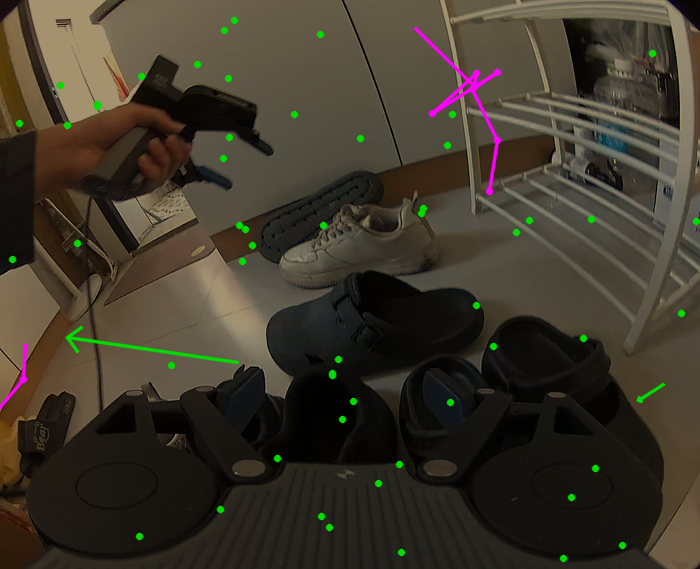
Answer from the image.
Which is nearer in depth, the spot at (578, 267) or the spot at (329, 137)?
spot at (578, 267)
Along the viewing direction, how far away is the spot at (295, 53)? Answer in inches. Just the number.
19.2
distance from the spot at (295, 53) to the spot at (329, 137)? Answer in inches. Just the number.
7.7
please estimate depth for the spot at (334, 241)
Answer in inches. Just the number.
20.3
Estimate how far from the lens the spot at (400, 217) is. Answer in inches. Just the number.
18.7
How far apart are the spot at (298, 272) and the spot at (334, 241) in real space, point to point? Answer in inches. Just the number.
4.0
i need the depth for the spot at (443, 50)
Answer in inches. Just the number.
19.1
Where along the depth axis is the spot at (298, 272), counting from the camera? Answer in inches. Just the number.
22.7
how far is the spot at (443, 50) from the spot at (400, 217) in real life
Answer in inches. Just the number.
15.1
